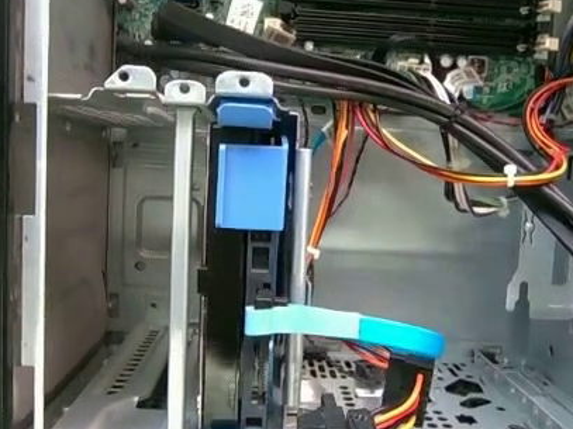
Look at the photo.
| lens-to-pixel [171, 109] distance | 17.5 cm |
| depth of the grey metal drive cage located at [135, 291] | 32.8 cm |
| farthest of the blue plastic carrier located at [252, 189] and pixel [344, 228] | Pixel [344, 228] |
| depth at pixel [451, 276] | 34.0 cm |
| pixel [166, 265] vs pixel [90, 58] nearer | Pixel [90, 58] |
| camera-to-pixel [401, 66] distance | 28.9 cm |
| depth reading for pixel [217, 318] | 18.0 cm |
